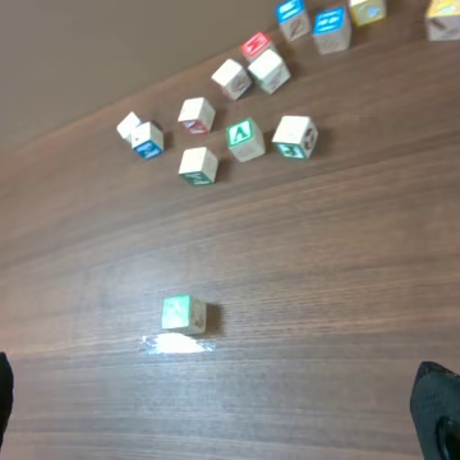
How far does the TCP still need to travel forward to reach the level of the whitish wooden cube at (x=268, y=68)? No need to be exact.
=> 416 mm
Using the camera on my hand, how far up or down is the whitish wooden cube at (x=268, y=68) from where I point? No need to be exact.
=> 43 mm up
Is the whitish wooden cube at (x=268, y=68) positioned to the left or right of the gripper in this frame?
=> right
